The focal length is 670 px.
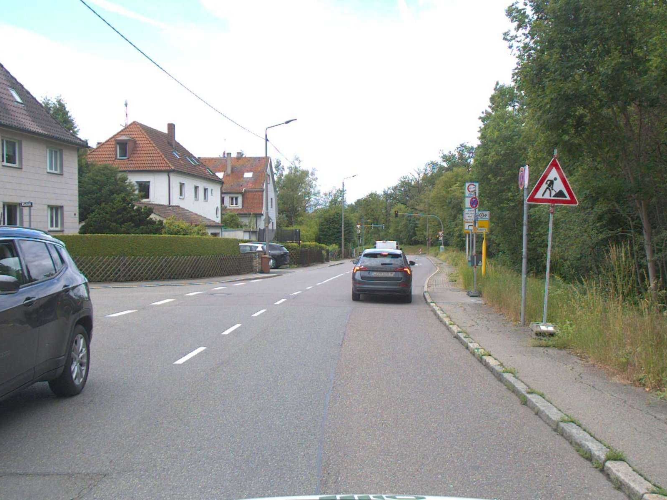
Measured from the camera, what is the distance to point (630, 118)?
19.7m

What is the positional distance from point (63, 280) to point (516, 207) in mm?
41569

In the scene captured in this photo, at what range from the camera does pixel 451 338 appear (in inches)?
458

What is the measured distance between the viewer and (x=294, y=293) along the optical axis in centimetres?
2117

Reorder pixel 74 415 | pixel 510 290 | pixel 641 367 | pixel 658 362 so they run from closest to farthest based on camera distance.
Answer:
pixel 74 415, pixel 658 362, pixel 641 367, pixel 510 290

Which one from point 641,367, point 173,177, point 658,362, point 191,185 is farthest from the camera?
point 191,185

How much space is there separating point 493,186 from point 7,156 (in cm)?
2955

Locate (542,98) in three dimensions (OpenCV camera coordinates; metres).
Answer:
(5.43, -3.74, 17.41)

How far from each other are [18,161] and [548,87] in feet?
82.5

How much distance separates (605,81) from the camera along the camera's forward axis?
15847 millimetres

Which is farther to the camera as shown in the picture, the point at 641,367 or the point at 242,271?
the point at 242,271

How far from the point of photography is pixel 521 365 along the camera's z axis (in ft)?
27.9

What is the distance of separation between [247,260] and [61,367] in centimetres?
2780

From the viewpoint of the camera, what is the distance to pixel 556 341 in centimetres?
1012

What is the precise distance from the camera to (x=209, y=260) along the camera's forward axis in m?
30.8

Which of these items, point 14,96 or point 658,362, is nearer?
point 658,362

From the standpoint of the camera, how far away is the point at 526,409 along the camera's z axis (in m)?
6.62

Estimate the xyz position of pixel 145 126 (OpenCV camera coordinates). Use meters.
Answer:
(-15.79, -9.88, 56.59)

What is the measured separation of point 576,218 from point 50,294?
22.4 m

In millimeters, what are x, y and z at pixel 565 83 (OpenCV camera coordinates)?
(5564, -3800, 16117)

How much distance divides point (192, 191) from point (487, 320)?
45.3 metres

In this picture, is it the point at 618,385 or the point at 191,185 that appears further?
the point at 191,185

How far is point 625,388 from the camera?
7170mm
